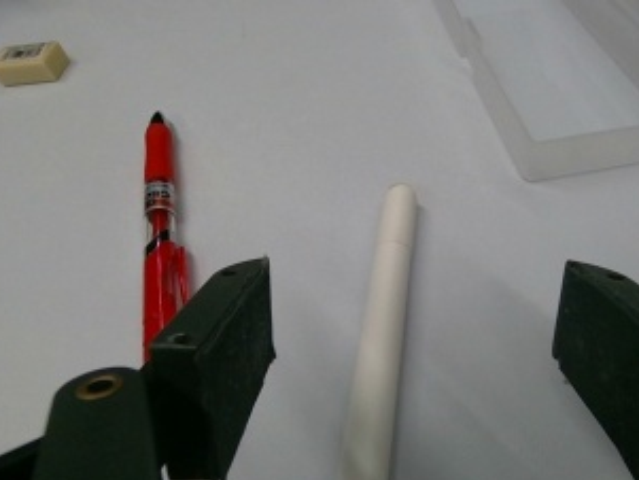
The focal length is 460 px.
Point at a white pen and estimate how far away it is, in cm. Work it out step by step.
Pixel: (383, 328)
Opposite edges: (360, 345), (402, 352)
Apparent size = √((402 − 360)² + (352 − 345)²) = 43 px
Real size ≈ 1.2 cm
Distance = focal length × real size / apparent size = 460 × 1.2 / 43 = 12.8 cm
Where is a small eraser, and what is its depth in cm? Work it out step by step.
Pixel: (28, 62)
Opposite edges: (27, 46), (31, 84)
Apparent size = √((31 − 27)² + (84 − 46)²) = 38 px
Real size ≈ 2.2 cm
Distance = focal length × real size / apparent size = 460 × 2.2 / 38 = 26.6 cm
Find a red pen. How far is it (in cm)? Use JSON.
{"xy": [160, 241], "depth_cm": 16.6}
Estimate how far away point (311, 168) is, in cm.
19.5
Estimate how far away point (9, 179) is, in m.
0.212
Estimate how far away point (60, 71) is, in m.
0.265
